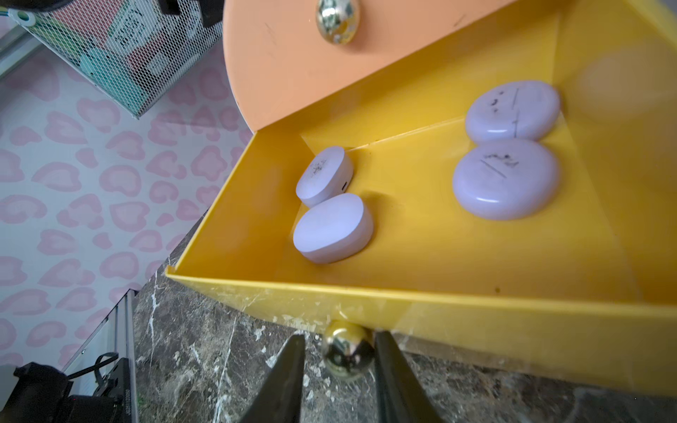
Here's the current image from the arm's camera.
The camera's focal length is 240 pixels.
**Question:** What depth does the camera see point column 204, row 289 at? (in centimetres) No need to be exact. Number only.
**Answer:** 14

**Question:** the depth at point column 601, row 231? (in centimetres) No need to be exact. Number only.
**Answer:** 10

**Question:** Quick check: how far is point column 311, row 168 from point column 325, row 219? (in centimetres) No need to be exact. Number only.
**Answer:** 6

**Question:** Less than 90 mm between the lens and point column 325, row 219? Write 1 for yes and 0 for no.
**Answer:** 0

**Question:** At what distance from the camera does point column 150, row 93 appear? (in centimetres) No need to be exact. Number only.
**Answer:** 44

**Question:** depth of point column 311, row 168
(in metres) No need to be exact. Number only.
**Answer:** 0.20

